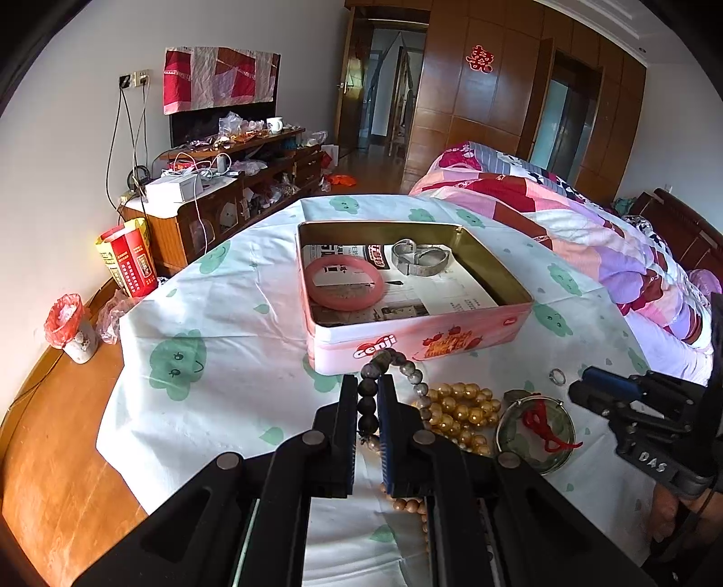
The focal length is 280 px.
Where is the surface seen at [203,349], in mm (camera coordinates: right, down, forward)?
(-114, 27, 173)

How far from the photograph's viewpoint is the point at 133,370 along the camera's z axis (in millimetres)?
139

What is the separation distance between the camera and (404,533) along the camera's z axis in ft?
0.369

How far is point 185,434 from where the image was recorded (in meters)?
0.123

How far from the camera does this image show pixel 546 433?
153mm

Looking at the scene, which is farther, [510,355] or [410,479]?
[510,355]

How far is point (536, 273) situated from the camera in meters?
0.341

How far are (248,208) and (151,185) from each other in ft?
1.968

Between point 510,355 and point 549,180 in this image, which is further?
point 549,180

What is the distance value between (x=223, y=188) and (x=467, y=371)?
3.935ft

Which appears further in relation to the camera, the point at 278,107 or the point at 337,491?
the point at 278,107

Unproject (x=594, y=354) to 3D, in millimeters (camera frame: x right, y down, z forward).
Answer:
(264, 50, 235)

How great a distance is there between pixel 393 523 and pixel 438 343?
13.1 cm

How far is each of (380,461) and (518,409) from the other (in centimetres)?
10.4

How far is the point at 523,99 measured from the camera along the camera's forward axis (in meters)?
1.880

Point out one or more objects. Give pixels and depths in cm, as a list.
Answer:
- pink biscuit tin [420,334]: 18.9 cm

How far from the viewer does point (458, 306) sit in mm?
266

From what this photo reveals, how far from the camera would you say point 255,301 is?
0.227m
